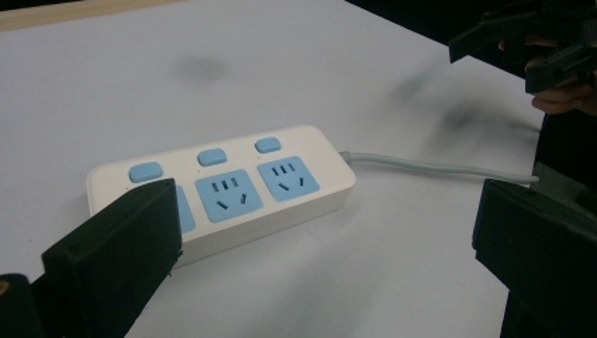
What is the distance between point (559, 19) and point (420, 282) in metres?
0.267

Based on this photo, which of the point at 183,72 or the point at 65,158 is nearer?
the point at 65,158

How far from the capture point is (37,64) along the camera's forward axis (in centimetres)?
28.7

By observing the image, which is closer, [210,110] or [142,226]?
[142,226]

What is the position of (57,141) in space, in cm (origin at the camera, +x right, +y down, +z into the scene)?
(-18.4, -2.1, 23.0)

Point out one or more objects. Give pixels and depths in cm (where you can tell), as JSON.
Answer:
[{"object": "cable", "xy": [437, 166]}, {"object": "strip", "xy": [225, 190], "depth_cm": 19.2}]

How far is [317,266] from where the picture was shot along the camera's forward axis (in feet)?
0.658

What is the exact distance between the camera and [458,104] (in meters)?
0.388

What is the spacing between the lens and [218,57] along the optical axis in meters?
0.357

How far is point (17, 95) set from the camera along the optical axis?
255mm

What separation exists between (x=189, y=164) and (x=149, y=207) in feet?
0.440

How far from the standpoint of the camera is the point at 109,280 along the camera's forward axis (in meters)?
0.060

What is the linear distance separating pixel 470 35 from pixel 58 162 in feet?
1.246

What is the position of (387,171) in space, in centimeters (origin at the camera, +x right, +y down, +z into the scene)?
(8.1, 0.2, 27.8)

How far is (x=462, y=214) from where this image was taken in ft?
0.848

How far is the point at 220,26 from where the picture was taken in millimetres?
410

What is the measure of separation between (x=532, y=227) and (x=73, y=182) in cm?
25.2
